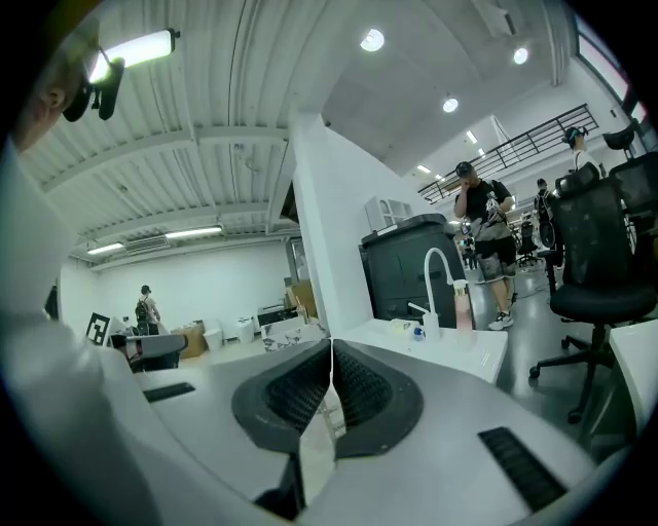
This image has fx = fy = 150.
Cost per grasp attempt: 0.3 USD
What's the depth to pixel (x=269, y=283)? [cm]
405
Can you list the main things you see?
I see a black gripper, a white faucet, a pump bottle, black office chairs, a large dark bin-like container, ceiling lights and several people.
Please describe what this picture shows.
Black textured gripper fingers are in front of a white counter with a faucet and a pump bottle, in a large indoor space where people are standing in the background.
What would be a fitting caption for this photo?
A fisheye view of a bright, white-walled workspace with people and office chairs.
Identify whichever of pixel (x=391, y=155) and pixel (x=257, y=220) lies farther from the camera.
pixel (x=391, y=155)
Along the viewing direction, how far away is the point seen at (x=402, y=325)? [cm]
64
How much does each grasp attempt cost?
0.3 USD
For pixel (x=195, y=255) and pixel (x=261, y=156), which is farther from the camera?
pixel (x=195, y=255)
